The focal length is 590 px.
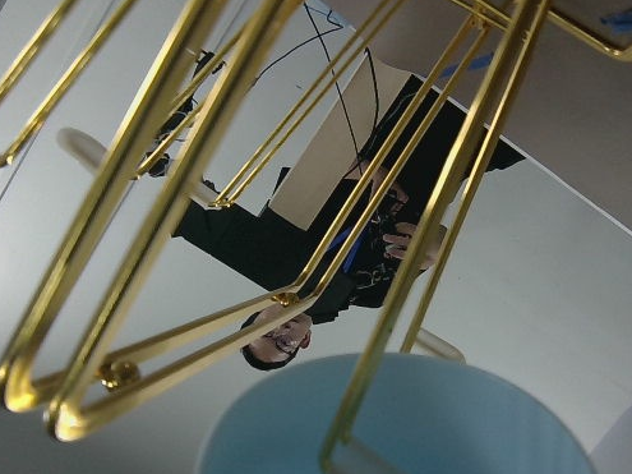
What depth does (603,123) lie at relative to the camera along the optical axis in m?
0.360

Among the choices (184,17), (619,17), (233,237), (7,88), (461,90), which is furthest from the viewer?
(233,237)

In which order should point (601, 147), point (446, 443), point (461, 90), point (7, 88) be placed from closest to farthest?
point (7, 88)
point (446, 443)
point (601, 147)
point (461, 90)

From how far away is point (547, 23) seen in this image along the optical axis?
0.925 ft

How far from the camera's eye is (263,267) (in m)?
1.240

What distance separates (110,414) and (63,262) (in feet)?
0.117

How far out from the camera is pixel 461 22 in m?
0.359

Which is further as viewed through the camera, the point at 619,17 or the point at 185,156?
the point at 619,17

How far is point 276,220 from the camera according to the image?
48.19 inches

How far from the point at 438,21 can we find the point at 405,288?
27.2 centimetres

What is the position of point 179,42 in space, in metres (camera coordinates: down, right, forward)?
(-0.029, -0.021, 0.092)

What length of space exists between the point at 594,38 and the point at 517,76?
7.6cm

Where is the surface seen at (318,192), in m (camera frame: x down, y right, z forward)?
(-0.091, 0.006, 1.214)

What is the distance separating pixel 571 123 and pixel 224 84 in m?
0.372

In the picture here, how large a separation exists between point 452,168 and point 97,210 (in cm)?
9.5

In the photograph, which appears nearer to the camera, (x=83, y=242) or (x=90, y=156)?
(x=83, y=242)

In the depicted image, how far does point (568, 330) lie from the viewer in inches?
102.58

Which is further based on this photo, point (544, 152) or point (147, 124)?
point (544, 152)

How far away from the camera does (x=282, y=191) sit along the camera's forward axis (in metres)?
1.211

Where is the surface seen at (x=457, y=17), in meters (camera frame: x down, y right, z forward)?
(-0.131, 0.085, 0.355)

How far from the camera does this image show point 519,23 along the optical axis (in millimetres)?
134

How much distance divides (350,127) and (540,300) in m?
1.757

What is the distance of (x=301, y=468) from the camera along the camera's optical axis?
0.618 ft
